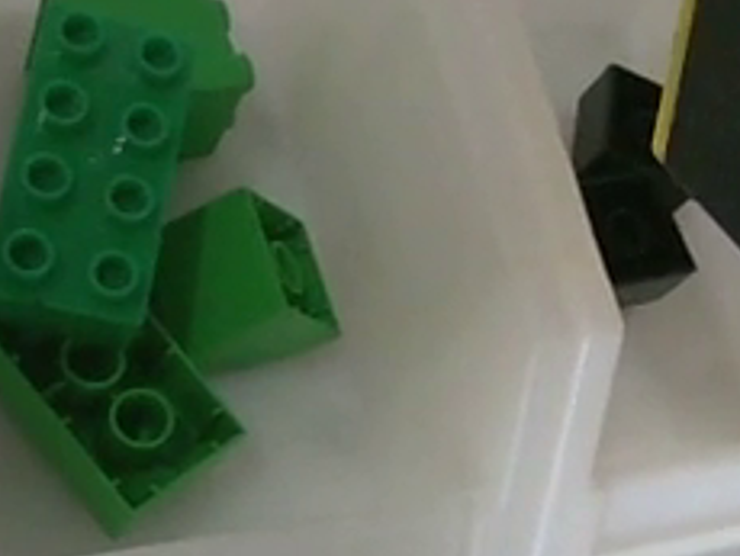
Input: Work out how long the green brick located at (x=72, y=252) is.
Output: about 2.6 inches
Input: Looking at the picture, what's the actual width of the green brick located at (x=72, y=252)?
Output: about 1.2 inches
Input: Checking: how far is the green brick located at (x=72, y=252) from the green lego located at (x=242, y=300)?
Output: about 1.7 inches
